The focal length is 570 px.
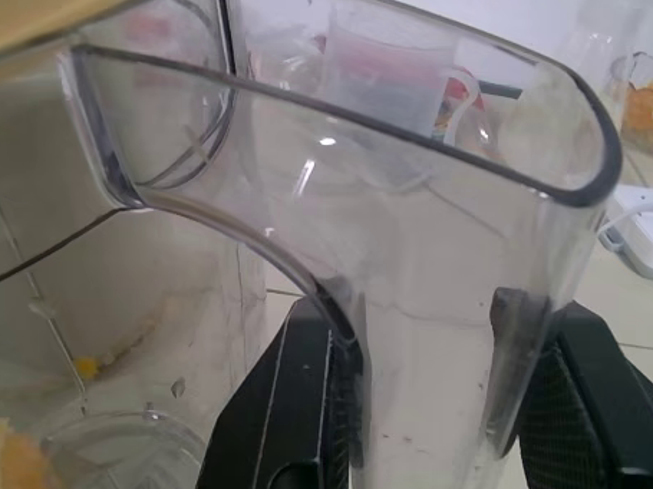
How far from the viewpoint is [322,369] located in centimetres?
6.9

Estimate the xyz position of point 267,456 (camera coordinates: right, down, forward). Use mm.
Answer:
(-6, 23, 60)

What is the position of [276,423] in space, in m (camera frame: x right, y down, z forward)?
(-0.006, 0.020, 0.063)

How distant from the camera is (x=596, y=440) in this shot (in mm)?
60

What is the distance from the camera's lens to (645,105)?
52.8cm

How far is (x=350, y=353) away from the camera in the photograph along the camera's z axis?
0.077 meters

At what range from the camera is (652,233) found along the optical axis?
0.373 meters

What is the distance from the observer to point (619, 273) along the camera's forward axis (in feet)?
1.194

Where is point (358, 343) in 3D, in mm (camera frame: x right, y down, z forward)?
(5, 14, 80)

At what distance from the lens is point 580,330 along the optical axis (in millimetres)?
73

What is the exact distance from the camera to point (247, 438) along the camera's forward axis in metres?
0.062

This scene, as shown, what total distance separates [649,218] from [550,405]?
37.3cm

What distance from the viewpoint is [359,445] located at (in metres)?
0.087
